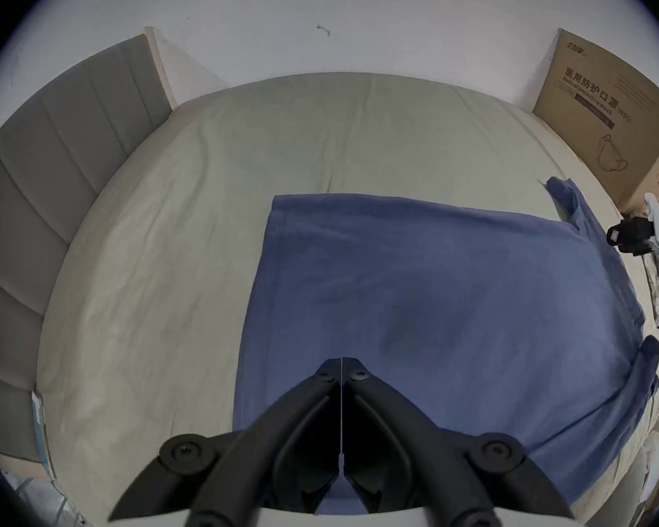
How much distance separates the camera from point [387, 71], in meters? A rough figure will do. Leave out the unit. 0.58
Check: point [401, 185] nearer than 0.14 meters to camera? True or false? false
